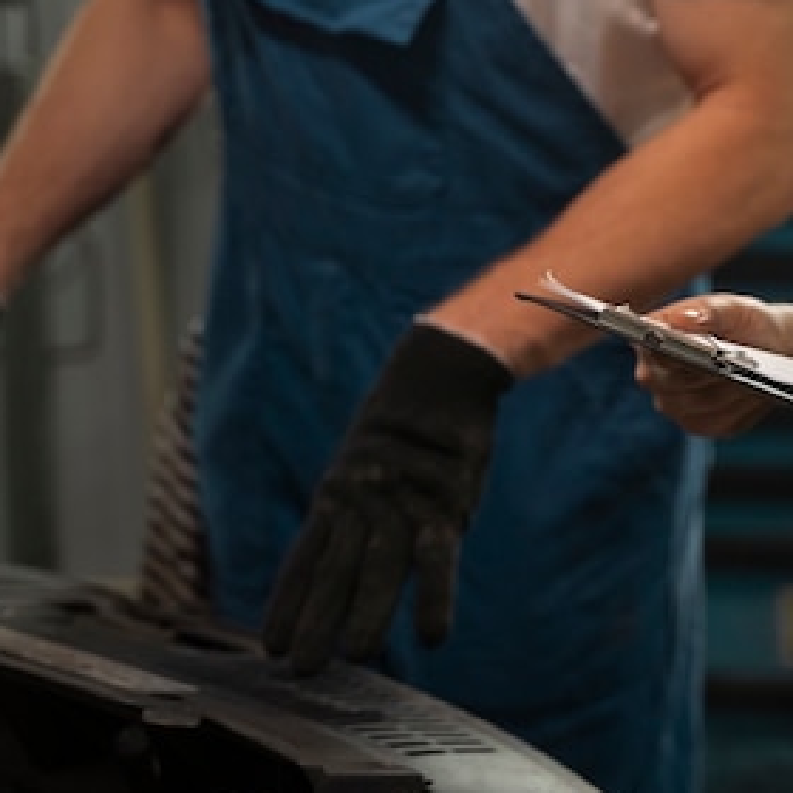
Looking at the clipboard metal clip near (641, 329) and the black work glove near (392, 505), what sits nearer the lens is the clipboard metal clip.
